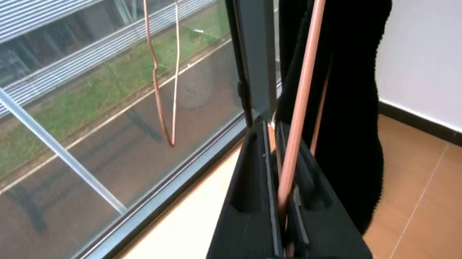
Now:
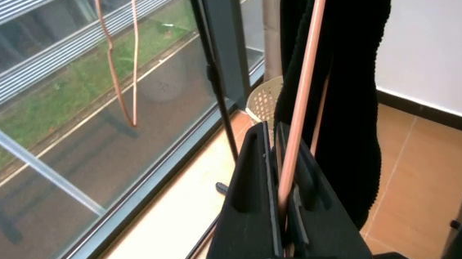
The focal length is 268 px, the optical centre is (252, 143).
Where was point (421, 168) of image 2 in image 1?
[450, 198]
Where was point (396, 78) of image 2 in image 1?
[429, 100]
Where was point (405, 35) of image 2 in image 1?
[442, 58]
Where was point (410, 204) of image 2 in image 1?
[436, 235]
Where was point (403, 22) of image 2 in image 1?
[441, 44]
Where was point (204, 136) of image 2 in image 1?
[227, 144]
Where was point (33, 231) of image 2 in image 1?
[58, 224]
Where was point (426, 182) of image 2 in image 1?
[455, 213]
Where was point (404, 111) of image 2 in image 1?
[435, 135]
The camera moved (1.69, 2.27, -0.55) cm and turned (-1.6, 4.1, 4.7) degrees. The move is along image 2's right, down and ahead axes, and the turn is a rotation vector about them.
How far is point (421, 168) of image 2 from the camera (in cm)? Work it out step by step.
In image 1: (450, 198)
Lens distortion: small
Without the rotation = (450, 198) rotated by (1.6, -4.1, -4.7) degrees = (424, 173)
Shift in y = 173 - 168 = 5 px, too small to triangulate
Depth by eye ≈ 133.4 cm
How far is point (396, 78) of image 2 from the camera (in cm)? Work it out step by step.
In image 1: (429, 100)
Lens distortion: small
Without the rotation = (429, 100) rotated by (1.6, -4.1, -4.7) degrees = (399, 81)
Shift in x = 399 - 396 = 3 px, too small to triangulate
Depth by eye ≈ 145.2 cm
